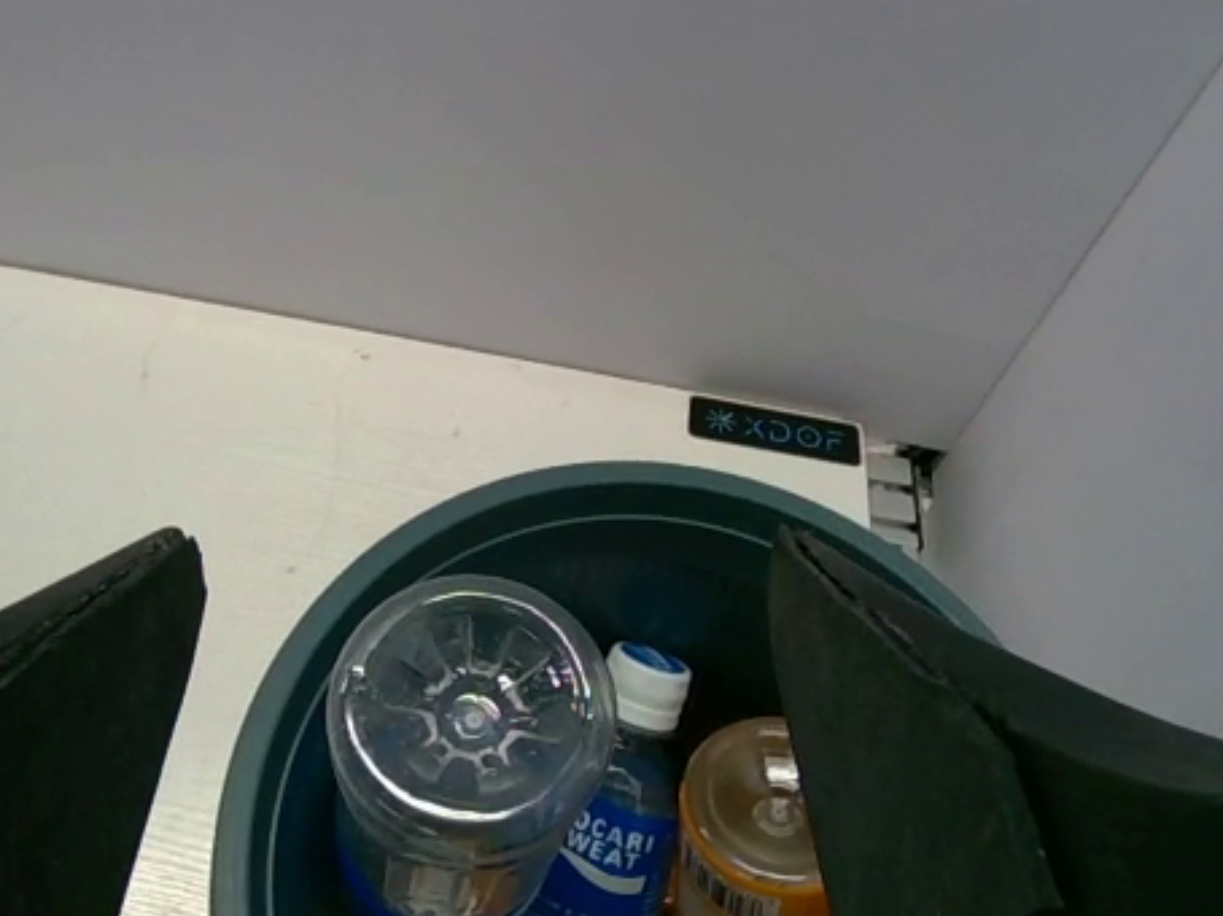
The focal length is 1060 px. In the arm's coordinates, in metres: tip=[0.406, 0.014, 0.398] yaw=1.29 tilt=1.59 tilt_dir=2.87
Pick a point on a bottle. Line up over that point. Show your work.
Bottle: at (470, 717)
Spot straight below the gripper: (450, 819)
Offset right in the image ≈ 0.003 m
Offset up in the image ≈ 0.022 m
Image right, in the arm's axes = (cos(yaw), sin(yaw)) = (cos(1.29), sin(1.29)) = (0.277, 0.961)
Image up, in the arm's axes = (-sin(yaw), cos(yaw)) = (-0.961, 0.277)
Move = offset right * image right + offset up * image up = 0.003 * (0.277, 0.961) + 0.022 * (-0.961, 0.277) = (-0.020, 0.009) m
New position = tip + move = (0.406, 0.014) + (-0.020, 0.009) = (0.386, 0.023) m
Length of the move = sqrt((-0.020)^2 + 0.009^2) = 0.022 m
Lined up before moving (within 0.02 m)? 0.022 >= 0.02, so no
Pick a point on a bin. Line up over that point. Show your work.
Bin: at (650, 550)
Spot straight below the gripper: (450, 819)
Offset right in the image ≈ 0.062 m
Offset up in the image ≈ 0.113 m
Image right, in the arm's axes = (cos(yaw), sin(yaw)) = (cos(1.29), sin(1.29)) = (0.277, 0.961)
Image up, in the arm's axes = (-sin(yaw), cos(yaw)) = (-0.961, 0.277)
Move = offset right * image right + offset up * image up = 0.062 * (0.277, 0.961) + 0.113 * (-0.961, 0.277) = (-0.091, 0.091) m
New position = tip + move = (0.406, 0.014) + (-0.091, 0.091) = (0.315, 0.105) m
Length of the move = sqrt((-0.091)^2 + 0.091^2) = 0.129 m
Lined up before moving (within 0.02 m)? 0.129 >= 0.02, so no
